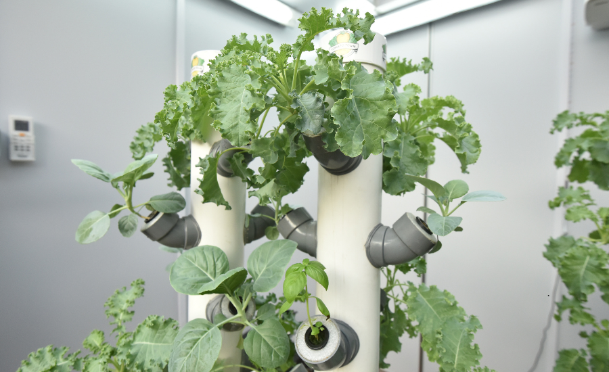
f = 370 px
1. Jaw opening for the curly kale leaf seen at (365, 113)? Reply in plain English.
About 0.084 m across.
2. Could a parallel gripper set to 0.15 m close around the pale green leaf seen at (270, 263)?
Yep
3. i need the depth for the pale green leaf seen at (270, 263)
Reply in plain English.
0.684 m or so.
